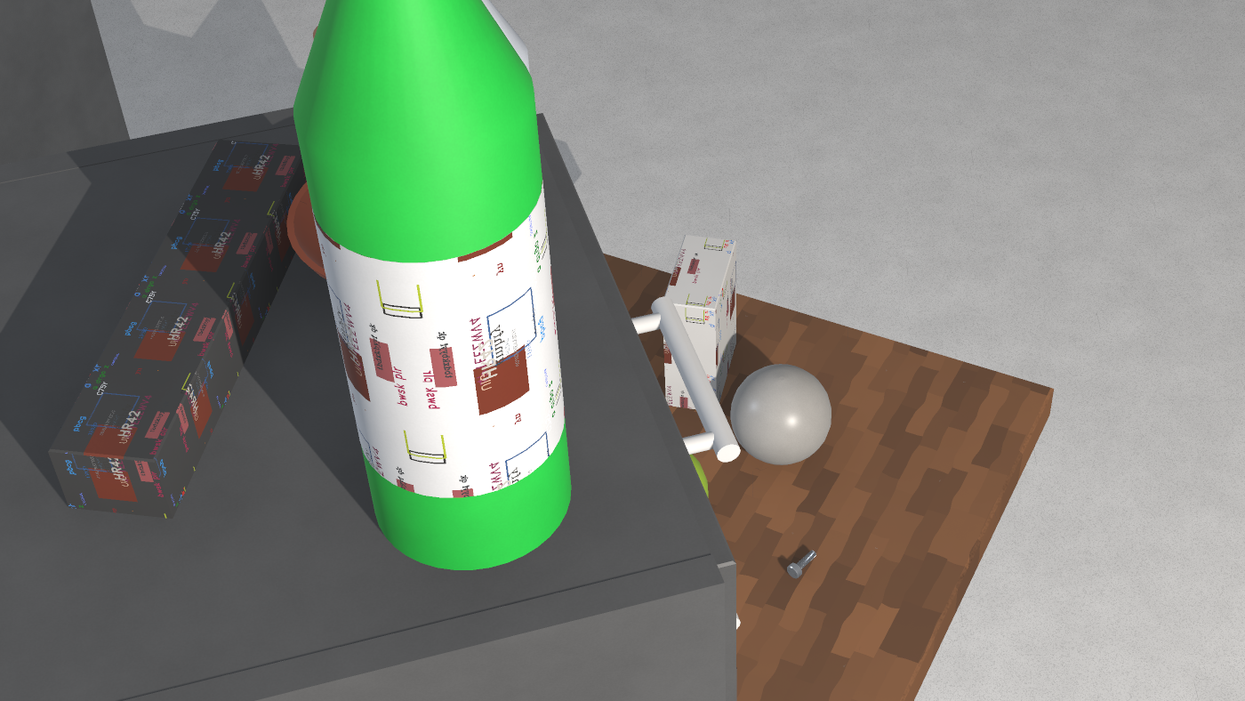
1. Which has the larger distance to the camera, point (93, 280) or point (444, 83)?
Point (93, 280)
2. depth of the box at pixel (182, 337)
730 millimetres
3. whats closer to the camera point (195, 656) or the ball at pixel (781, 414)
Point (195, 656)
